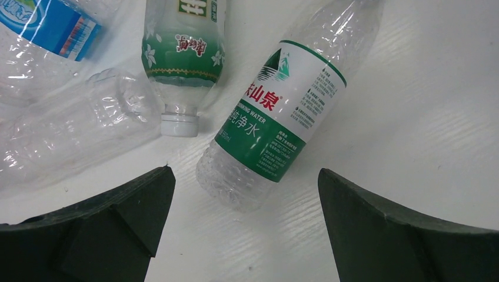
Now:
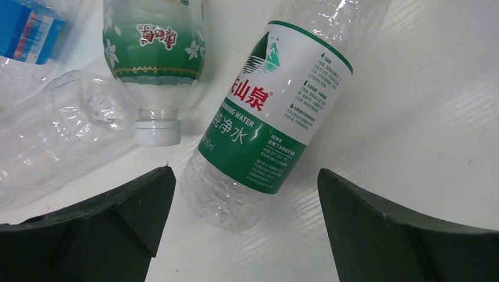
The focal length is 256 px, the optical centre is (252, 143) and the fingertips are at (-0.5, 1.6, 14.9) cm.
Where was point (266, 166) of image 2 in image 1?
[273, 157]
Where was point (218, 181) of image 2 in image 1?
[232, 166]
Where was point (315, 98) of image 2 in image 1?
[316, 104]
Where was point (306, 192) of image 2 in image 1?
[302, 187]
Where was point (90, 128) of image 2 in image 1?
[124, 117]
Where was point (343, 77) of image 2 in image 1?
[339, 88]
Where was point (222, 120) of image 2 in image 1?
[238, 117]
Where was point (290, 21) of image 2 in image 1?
[299, 41]
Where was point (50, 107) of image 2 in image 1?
[92, 97]
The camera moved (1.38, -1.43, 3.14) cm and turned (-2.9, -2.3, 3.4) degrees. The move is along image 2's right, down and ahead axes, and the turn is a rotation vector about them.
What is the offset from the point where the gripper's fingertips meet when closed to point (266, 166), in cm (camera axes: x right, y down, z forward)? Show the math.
Same point in image 1: (273, 157)
Lens distortion: small
Without the rotation = (273, 157) rotated by (2.9, 2.3, -3.4) degrees = (284, 142)
Parallax in y = 142 − 166 = -24 px
Pixels from centre = 142 − 143 = -1 px
Depth = (focal length × move down − pixels from centre × move ahead) / parallax = (256 × (-1.43) − (-1) × 3.14) / (-24) = (-366.08 − (-3.14)) / (-24) = -362.94 / (-24) = 15.1 cm
Right of the camera = (x − centre x) × depth / focal length = (266 − 252) × 15.1 / 256 = 0.8 cm
Down from the camera = (y − centre y) × depth / focal length = (166 − 143) × 15.1 / 256 = 1.4 cm
From the fingertips = (right, down, depth) − fingertips = (0.8, 1.4, 15.1) − (-0.5, 1.6, 14.9) = (1.3, -0.2, 0.2) cm
If I closed now, would that point be between the fingertips? yes
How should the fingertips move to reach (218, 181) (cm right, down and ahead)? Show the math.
Same point in image 1: (232, 166)
Lens distortion: small
Without the rotation = (232, 166) rotated by (2.9, 2.3, -3.4) degrees = (243, 154)
Parallax in y = 154 − 181 = -27 px
Pixels from centre = 154 − 143 = 11 px
Depth = (focal length × move down − pixels from centre × move ahead) / parallax = (256 × (-1.43) − 11 × 3.14) / (-27) = (-366.08 − 34.54) / (-27) = -400.62 / (-27) = 14.8 cm
Right of the camera = (x − centre x) × depth / focal length = (218 − 252) × 14.8 / 256 = -2.0 cm
Down from the camera = (y − centre y) × depth / focal length = (181 − 143) × 14.8 / 256 = 2.2 cm
From the fingertips = (right, down, depth) − fingertips = (-2.0, 2.2, 14.8) − (-0.5, 1.6, 14.9) = (-1.5, 0.6, -0.1) cm
If I closed now, would that point be between the fingertips? yes
